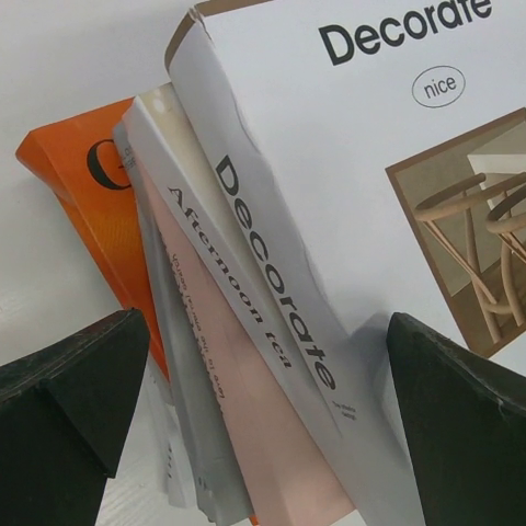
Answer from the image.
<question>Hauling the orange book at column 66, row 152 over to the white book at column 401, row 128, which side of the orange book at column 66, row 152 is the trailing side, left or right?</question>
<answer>left</answer>
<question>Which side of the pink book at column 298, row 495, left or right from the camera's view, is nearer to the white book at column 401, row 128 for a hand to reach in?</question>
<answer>right</answer>
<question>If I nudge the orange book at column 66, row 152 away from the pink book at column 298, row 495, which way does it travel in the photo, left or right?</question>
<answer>left</answer>
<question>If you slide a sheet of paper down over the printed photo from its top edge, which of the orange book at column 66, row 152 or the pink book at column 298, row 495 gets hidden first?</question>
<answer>the orange book</answer>
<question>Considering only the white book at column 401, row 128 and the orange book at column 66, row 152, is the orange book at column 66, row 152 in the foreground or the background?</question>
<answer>the background</answer>
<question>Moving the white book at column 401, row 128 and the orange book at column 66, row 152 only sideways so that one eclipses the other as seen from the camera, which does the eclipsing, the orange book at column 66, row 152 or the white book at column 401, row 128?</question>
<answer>the white book</answer>
